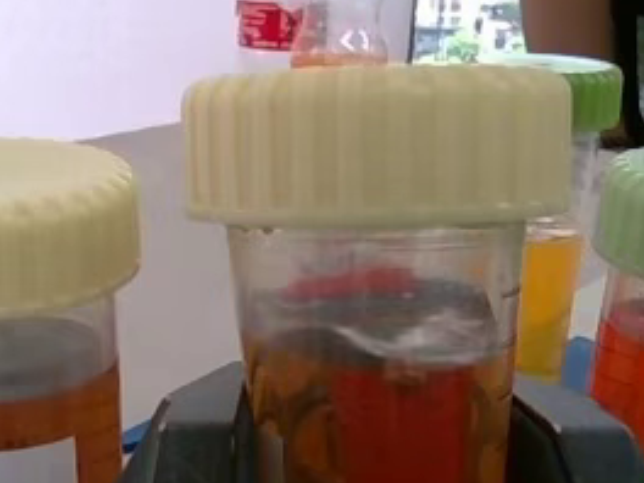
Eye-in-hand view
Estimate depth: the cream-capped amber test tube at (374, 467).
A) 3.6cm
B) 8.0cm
B
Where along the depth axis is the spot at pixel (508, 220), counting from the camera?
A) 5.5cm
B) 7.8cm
B
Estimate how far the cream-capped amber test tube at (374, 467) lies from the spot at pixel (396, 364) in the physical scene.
0.9cm
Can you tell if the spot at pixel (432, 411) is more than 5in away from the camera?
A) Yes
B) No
B
